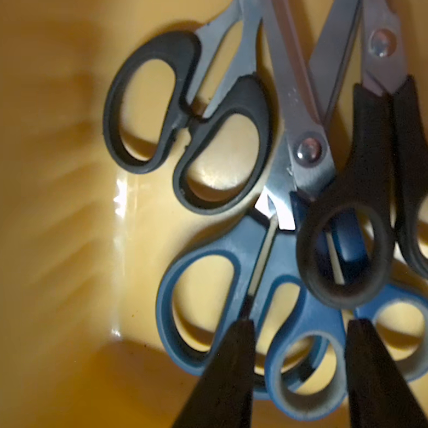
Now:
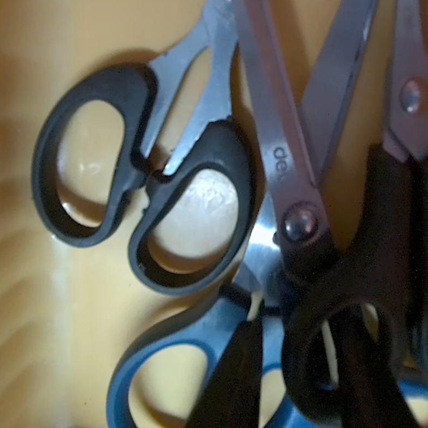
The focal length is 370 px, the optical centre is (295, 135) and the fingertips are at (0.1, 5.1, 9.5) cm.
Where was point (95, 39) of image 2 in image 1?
[156, 13]
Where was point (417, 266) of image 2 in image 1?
[398, 181]
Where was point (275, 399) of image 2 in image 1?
[290, 304]
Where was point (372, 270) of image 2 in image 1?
[361, 182]
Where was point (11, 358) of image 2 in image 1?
[81, 265]
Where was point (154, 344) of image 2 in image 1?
[193, 253]
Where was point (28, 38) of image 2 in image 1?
[107, 12]
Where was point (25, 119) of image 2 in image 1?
[101, 74]
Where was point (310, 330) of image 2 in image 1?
[314, 229]
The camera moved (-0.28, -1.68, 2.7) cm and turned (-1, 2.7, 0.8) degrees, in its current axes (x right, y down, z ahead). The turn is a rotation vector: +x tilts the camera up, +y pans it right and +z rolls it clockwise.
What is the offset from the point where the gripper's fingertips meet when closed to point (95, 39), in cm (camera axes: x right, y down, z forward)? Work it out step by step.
Match in image 1: (156, 13)
Lens distortion: small
Without the rotation = (156, 13) rotated by (1, -2.7, -0.8) degrees = (133, 5)
Shift in x = 133 - 95 = 38 px
Pixels from centre = 133 - 295 = -162 px
Depth = (focal length × move right - pixels from centre × move ahead) / shift = (370 × (-0.28) - (-162) × 2.7) / 38 = (-103.6 - (-437.4)) / 38 = 333.8 / 38 = 8.8 cm
Right of the camera ≈ -4.7 cm
Down from the camera ≈ -2.1 cm
Offset = (right, down, depth) - fingertips = (-4.7, -2.1, 8.8) - (0.1, 5.1, 9.5) = (-4.8, -7.2, -0.7) cm
If I closed now, would that point be between the fingertips? no
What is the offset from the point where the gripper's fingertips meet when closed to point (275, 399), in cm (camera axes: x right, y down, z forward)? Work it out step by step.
Match in image 1: (290, 304)
Lens distortion: small
Without the rotation = (290, 304) rotated by (1, -2.7, -0.8) degrees = (275, 297)
Shift in y = 297 - 399 = -102 px
Pixels from centre = 297 - 135 = 162 px
Depth = (focal length × move down - pixels from centre × move ahead) / shift = (370 × (-1.68) - 162 × 2.7) / (-102) = (-621.6 - 437.4) / (-102) = -1059 / (-102) = 10.4 cm
Right of the camera ≈ -0.5 cm
Down from the camera ≈ 7.0 cm
Offset = (right, down, depth) - fingertips = (-0.5, 7.0, 10.4) - (0.1, 5.1, 9.5) = (-0.6, 1.9, 0.9) cm
If I closed now, would that point be between the fingertips? no
